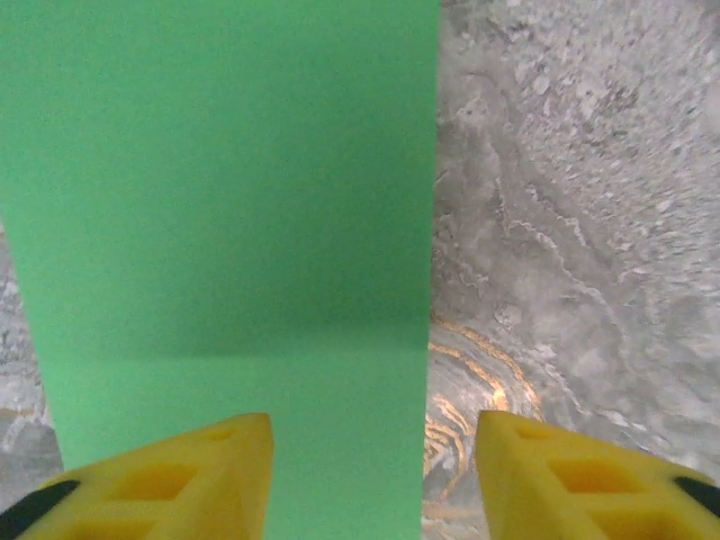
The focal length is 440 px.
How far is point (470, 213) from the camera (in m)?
0.11
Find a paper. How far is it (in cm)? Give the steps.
Pixel: (225, 225)
Opposite edges: (16, 270), (430, 270)
Span in pixels = 430 - 16 = 414 px
Physical span ~ 10.1 cm
Distance = focal length * physical span / span in pixels = 440 * 10.1 / 414 = 10.7 cm
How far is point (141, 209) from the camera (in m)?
0.10
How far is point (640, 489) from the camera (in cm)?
6.0
